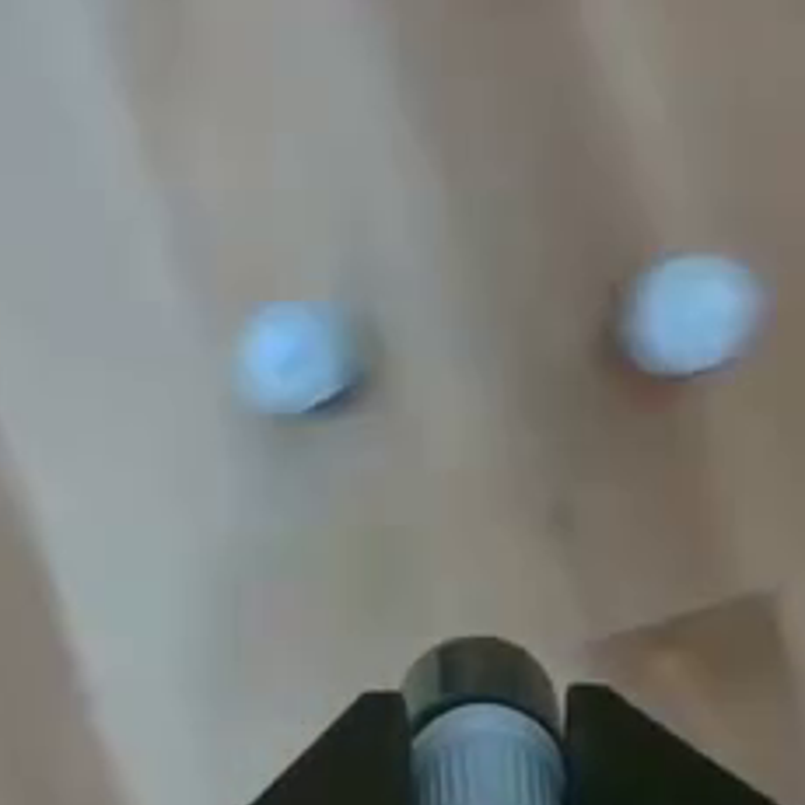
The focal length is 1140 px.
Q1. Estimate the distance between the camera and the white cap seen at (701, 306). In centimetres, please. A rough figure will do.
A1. About 17 cm

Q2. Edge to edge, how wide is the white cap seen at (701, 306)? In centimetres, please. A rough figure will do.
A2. About 2 cm

